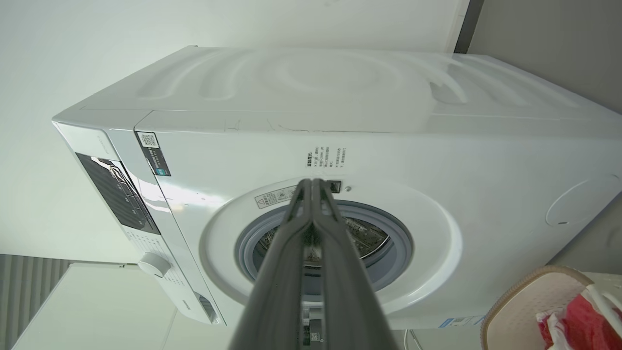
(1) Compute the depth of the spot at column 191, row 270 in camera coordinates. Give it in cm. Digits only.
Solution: 47.7
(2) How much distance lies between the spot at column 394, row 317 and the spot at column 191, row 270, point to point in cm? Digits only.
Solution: 49.0
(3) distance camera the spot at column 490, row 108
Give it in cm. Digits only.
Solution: 34.9
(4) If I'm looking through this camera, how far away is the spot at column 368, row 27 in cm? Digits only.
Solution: 74.1
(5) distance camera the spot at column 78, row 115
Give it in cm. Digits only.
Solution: 29.6
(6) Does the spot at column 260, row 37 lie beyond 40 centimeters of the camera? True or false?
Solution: True
